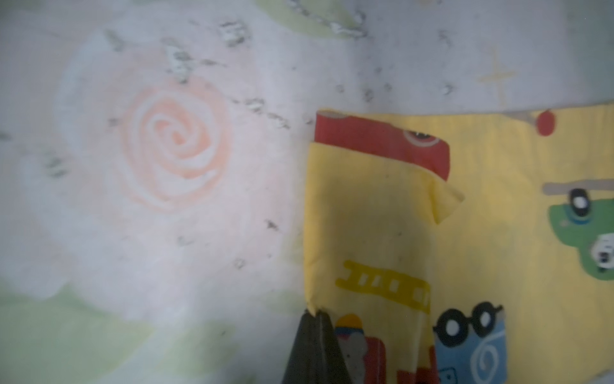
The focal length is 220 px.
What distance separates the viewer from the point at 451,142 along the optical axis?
0.119m

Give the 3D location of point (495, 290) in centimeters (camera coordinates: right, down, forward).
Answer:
(10.7, 5.0, 12.3)

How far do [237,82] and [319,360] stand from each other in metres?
0.102

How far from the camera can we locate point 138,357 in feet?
0.272

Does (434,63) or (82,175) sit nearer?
(82,175)

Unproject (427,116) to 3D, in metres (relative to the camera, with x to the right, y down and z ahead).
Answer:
(0.063, -0.040, 0.116)

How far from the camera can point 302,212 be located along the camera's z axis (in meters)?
0.099

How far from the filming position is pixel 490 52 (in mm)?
128

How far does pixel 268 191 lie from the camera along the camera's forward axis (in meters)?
0.095

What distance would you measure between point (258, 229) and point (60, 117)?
79mm

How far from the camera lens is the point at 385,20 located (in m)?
0.109

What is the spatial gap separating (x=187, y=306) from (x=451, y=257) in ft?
0.424

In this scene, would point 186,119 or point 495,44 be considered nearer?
point 186,119

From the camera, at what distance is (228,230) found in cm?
9.1

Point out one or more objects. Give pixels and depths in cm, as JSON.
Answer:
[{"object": "pillowcase", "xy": [498, 233], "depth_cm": 12.5}, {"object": "mat", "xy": [166, 233], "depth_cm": 8.5}]

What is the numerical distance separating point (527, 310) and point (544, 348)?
0.026 m

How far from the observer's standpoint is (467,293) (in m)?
0.117
